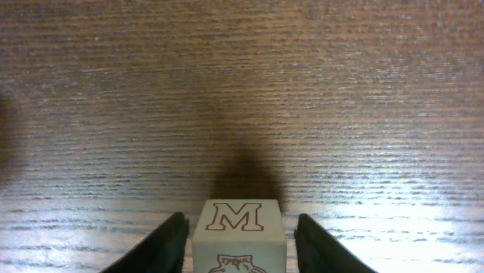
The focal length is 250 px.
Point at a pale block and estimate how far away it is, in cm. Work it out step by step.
Location: (239, 236)
Opposite edges: (193, 236), (285, 236)
Span in the image = 285 − 193 = 92 px
Actual span ≈ 2.9 cm
Distance = focal length × actual span ÷ span in the image = 250 × 2.9 ÷ 92 = 7.9 cm
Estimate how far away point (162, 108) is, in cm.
10.1
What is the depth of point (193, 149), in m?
0.10
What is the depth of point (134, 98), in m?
0.10
